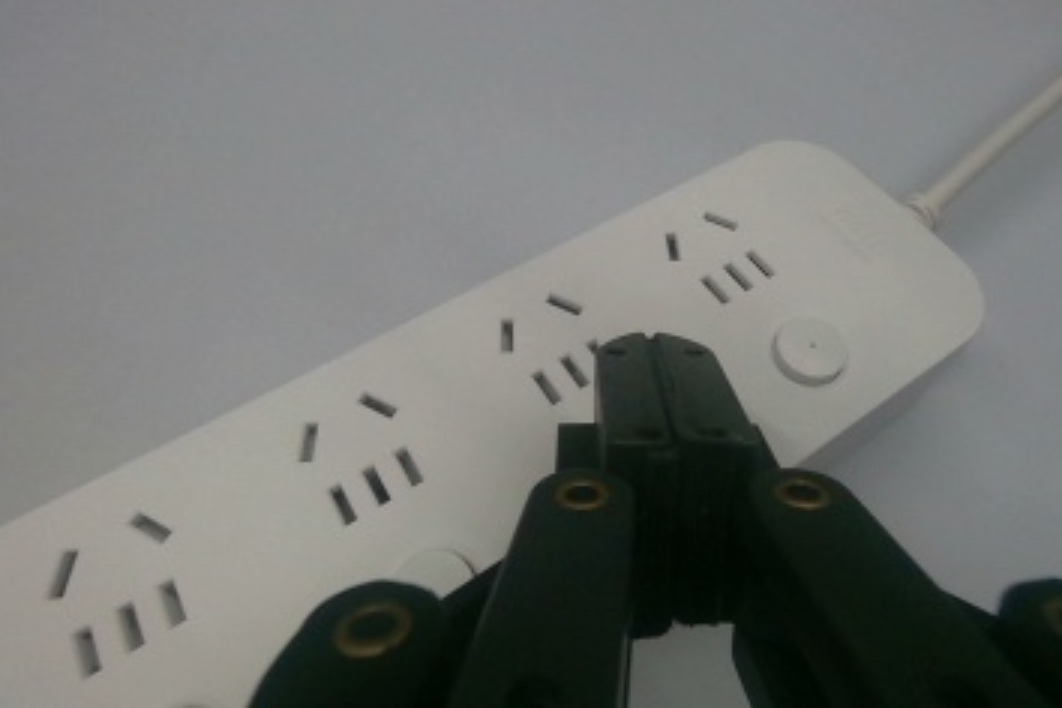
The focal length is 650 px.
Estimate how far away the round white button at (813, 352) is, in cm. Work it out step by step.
True size ≈ 1.4 cm
Edges: (775, 352), (847, 352)
Size in the image = 847 - 775 = 72 px
Depth = focal length × true size / size in the image = 650 × 1.4 / 72 = 12.6 cm
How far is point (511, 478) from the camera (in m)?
0.116
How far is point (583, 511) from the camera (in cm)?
6.8
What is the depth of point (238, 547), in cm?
10.9
